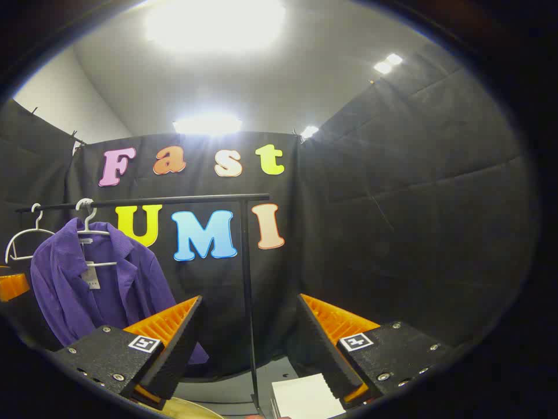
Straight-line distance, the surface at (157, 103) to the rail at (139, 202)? about 2.71 metres
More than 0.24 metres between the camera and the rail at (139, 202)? yes
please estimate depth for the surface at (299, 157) about 1.30 metres
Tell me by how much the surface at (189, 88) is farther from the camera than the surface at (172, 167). about 0.76 metres
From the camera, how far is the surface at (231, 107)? about 2.40 metres
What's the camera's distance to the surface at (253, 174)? about 1.17 metres
